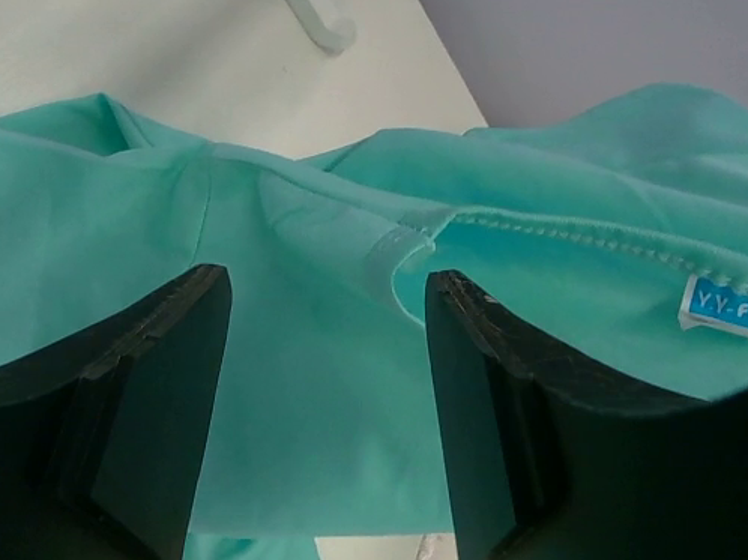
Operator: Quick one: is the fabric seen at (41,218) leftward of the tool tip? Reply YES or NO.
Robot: YES.
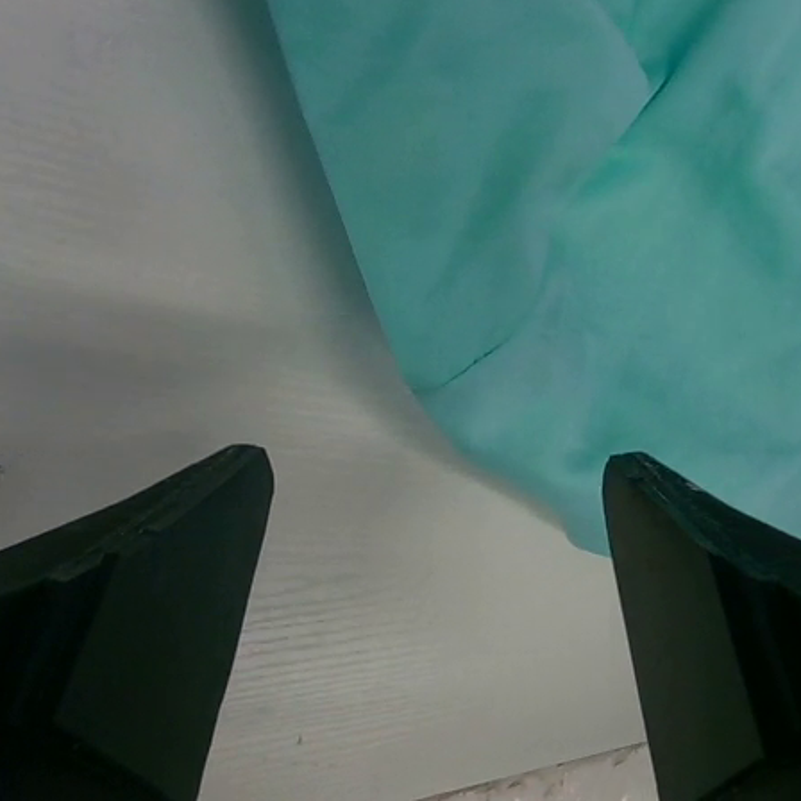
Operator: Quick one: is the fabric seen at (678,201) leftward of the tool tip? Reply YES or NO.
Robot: NO.
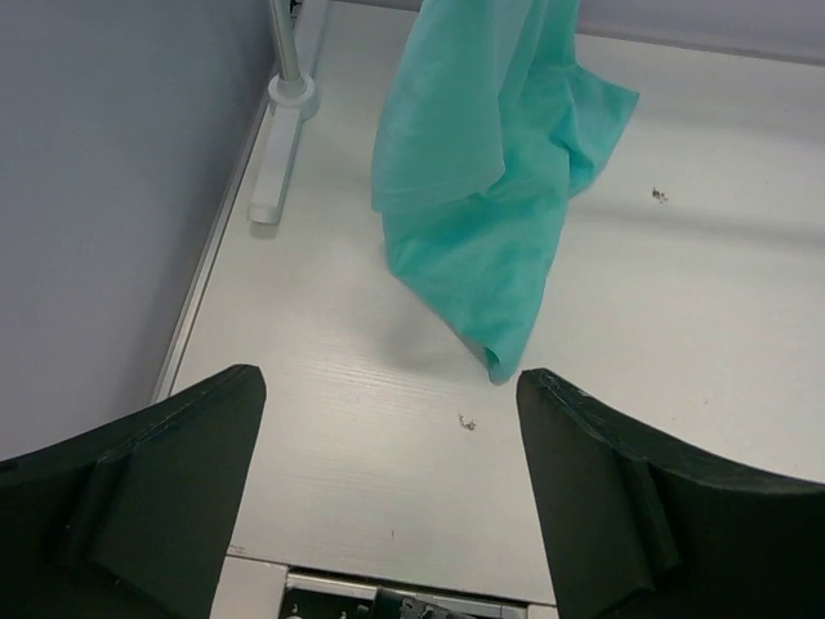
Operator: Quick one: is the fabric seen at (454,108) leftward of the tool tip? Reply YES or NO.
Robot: NO.
